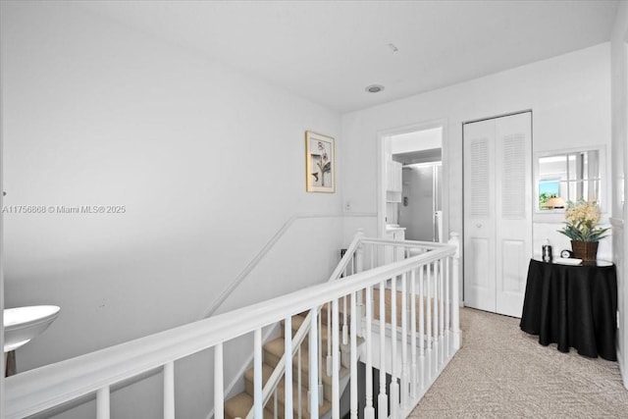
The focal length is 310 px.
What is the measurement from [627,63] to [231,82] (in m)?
2.98

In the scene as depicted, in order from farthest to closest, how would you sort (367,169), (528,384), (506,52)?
(367,169) > (506,52) > (528,384)

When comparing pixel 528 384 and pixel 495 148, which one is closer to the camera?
pixel 528 384

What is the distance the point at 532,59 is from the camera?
2.85 m

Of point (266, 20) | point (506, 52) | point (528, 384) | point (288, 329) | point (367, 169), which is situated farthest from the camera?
point (367, 169)

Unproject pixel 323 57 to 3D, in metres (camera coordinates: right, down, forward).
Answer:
(0.09, -1.39, 2.82)

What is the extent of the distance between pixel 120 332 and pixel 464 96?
12.6 ft

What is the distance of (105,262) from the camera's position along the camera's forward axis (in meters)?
2.16

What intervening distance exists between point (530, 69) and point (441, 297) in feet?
7.85

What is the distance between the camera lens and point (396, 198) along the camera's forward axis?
592 centimetres

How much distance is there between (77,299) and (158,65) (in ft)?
6.04

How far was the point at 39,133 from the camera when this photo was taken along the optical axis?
6.33 ft

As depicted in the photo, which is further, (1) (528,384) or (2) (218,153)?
(2) (218,153)

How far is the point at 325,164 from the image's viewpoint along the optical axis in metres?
4.12

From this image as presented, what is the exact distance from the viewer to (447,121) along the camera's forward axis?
345cm

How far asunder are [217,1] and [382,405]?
2624 mm

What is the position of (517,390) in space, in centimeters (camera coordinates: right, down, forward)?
(125, 110, 189)

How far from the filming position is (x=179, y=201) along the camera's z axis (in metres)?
2.59

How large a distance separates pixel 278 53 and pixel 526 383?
10.2 feet

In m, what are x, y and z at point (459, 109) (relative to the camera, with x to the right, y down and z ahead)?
(1.59, -1.09, 3.37)

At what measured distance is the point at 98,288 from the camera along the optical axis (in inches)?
83.7

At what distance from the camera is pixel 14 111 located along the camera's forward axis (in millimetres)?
1839

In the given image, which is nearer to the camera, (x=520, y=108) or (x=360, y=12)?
(x=360, y=12)
